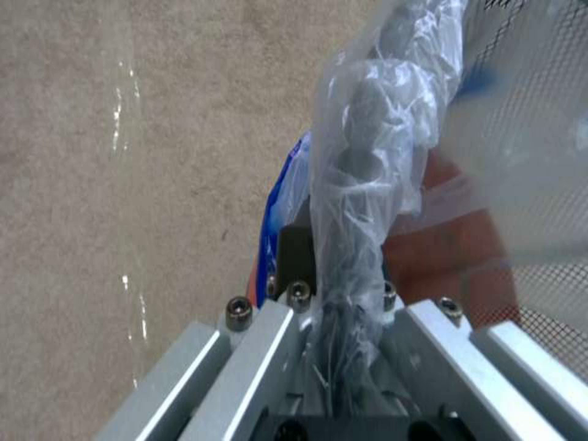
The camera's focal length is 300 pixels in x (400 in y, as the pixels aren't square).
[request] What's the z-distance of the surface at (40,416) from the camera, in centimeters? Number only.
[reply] 30
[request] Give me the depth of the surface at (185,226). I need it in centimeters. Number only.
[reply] 39
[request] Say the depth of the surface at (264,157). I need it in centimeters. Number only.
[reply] 46
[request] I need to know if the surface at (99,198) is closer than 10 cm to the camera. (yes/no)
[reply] no
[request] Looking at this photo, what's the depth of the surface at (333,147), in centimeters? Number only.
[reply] 10
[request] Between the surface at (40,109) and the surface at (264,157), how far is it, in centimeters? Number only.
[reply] 29
